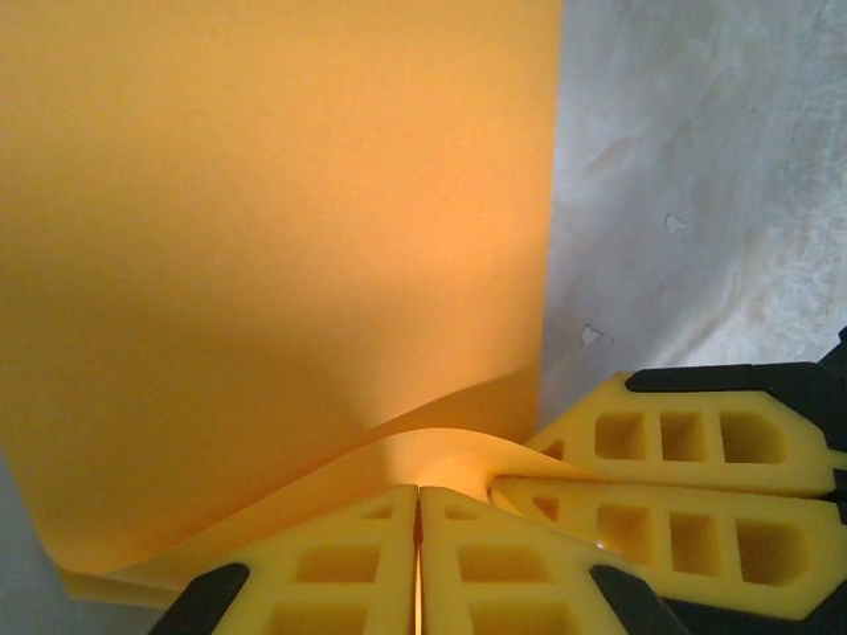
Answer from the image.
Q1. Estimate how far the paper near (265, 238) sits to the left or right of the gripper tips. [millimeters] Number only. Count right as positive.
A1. -22

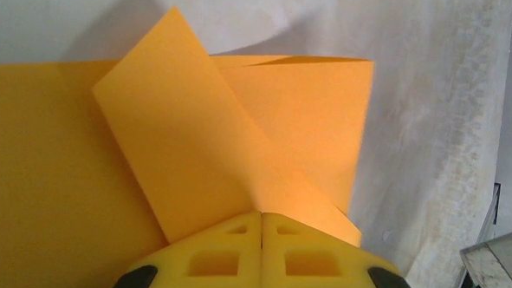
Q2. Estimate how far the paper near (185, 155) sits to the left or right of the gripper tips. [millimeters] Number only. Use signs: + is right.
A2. -16

